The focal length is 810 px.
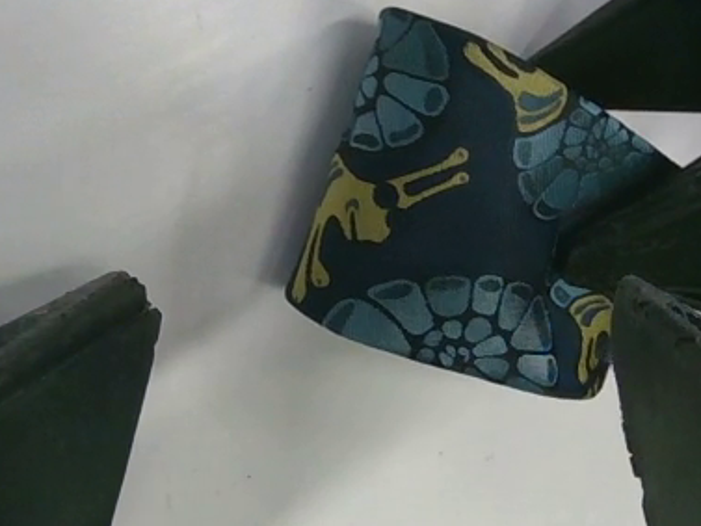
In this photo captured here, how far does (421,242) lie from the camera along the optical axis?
7.22 inches

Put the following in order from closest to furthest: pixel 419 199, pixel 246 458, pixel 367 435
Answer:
pixel 419 199 < pixel 246 458 < pixel 367 435

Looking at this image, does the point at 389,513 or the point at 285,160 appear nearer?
the point at 285,160

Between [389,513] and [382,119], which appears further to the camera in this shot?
[389,513]

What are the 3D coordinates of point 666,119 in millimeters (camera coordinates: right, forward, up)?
(132, 325, 60)

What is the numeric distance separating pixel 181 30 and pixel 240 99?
0.021 meters

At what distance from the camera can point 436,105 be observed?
0.181 m

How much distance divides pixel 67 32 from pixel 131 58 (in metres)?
0.014

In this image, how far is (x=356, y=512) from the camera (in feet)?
0.762

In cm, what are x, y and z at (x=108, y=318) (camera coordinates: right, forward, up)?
(-3.8, 13.1, -0.9)

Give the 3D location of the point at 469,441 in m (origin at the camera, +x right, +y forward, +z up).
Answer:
(0.039, 0.262, -0.057)

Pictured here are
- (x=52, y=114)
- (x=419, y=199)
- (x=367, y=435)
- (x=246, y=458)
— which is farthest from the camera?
(x=367, y=435)

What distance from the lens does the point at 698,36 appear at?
0.775 ft

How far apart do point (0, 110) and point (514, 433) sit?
0.195m

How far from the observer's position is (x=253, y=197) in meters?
0.197

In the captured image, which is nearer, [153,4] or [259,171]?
[153,4]

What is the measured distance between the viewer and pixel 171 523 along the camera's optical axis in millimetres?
193

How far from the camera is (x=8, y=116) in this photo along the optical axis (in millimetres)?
157

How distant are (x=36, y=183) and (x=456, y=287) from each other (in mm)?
91

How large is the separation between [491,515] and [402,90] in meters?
0.159

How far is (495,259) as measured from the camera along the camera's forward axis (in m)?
0.183

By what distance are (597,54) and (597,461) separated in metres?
0.164

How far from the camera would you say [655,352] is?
11.9cm
